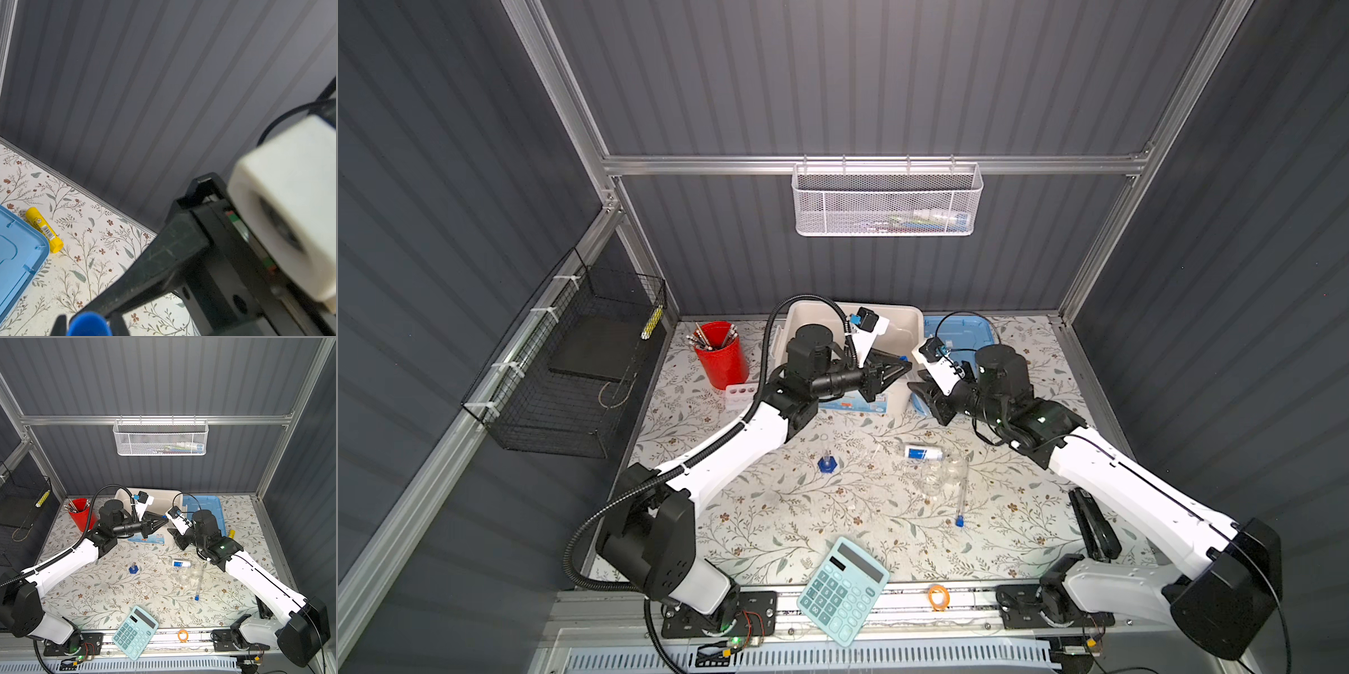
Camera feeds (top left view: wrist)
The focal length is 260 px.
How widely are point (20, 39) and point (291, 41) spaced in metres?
0.572

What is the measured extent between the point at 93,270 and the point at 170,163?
1.017 ft

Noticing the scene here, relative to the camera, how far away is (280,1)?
544mm

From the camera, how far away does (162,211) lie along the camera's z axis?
2.377ft

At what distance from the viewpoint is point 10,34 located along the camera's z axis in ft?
1.889

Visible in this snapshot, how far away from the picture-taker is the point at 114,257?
53.1 cm

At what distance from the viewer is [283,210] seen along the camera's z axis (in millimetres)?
76

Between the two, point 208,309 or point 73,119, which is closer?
point 208,309

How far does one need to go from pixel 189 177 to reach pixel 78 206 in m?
0.276

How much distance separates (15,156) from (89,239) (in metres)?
0.284

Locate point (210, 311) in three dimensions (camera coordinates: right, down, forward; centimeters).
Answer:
(2.2, 7.6, 15.8)

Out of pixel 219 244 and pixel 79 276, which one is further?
pixel 79 276

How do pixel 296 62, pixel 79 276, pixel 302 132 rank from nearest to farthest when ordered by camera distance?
pixel 302 132, pixel 79 276, pixel 296 62

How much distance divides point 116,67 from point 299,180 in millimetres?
585

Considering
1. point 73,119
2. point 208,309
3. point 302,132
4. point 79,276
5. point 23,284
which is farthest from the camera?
point 73,119

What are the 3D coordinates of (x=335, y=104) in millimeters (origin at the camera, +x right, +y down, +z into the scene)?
(37, -14, 78)

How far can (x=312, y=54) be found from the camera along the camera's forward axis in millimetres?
573

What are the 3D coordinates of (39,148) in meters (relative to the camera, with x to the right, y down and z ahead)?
(-0.368, -0.053, 0.688)

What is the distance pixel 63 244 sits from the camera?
0.476m

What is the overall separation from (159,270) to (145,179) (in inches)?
22.48

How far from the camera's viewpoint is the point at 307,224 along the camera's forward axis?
0.072m

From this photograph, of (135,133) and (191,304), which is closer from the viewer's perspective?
(191,304)

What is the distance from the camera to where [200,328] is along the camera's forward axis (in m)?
0.166
